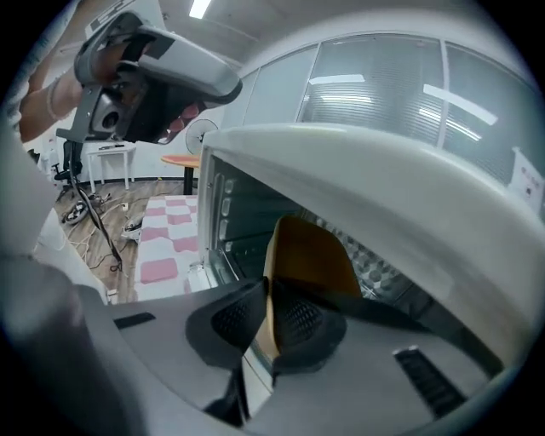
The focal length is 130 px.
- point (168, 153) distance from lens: 77.7 inches
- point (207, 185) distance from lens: 6.7 inches
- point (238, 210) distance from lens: 8.6 inches
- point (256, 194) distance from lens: 8.9 inches
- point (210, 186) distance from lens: 6.8 inches
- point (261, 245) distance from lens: 11.3 inches
